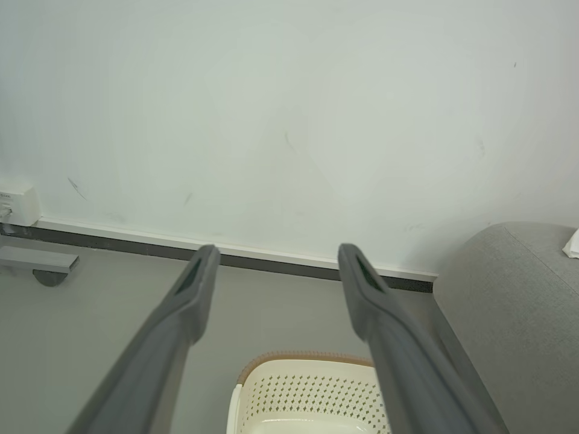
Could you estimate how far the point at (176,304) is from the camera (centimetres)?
7.8 centimeters
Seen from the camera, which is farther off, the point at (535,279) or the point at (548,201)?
the point at (548,201)
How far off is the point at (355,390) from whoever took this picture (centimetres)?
49.9 centimeters
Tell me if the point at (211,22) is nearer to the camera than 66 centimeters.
yes
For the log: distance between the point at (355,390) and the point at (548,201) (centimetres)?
69.2 centimeters
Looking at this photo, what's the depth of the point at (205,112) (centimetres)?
60.9 centimeters
